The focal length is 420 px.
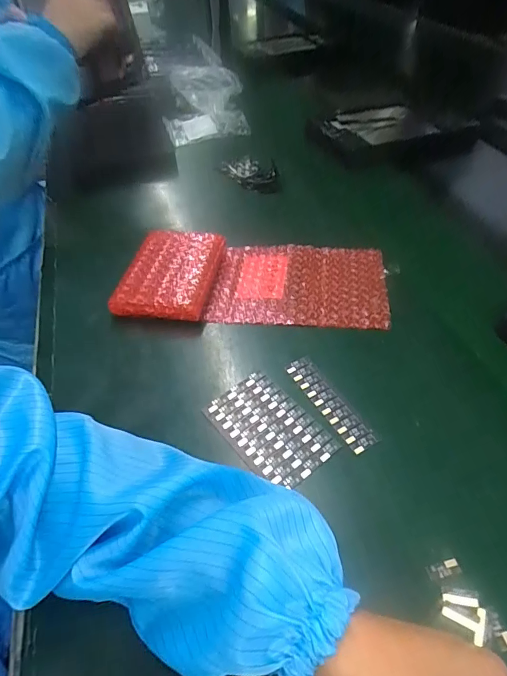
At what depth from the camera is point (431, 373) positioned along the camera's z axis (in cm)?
36.1

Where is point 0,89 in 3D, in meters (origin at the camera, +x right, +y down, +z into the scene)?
(-0.276, -0.271, 0.457)

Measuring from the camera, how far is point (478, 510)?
285mm

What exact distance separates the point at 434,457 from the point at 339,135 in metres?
0.536

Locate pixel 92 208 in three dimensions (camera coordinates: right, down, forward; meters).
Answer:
(-0.237, -0.192, 0.620)

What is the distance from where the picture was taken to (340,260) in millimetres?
471

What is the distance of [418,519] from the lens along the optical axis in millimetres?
283

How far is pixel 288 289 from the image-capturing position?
438mm

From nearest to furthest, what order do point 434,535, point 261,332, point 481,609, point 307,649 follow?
point 307,649 < point 481,609 < point 434,535 < point 261,332

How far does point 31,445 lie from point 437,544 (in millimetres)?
257

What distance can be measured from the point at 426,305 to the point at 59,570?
0.371m

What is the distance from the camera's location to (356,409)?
345 mm

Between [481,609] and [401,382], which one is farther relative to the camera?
[401,382]

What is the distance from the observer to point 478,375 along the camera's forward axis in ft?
1.177

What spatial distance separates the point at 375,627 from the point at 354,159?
593 mm

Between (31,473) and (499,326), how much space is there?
386 millimetres

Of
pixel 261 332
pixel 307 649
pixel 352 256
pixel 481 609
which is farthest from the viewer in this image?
pixel 352 256

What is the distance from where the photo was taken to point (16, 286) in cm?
72.6

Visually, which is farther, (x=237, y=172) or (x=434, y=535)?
(x=237, y=172)

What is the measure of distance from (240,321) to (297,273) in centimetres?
8.9

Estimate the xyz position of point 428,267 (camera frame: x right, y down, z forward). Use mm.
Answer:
(199, -80, 478)

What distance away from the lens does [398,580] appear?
26.0cm

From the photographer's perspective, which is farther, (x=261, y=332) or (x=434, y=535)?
(x=261, y=332)
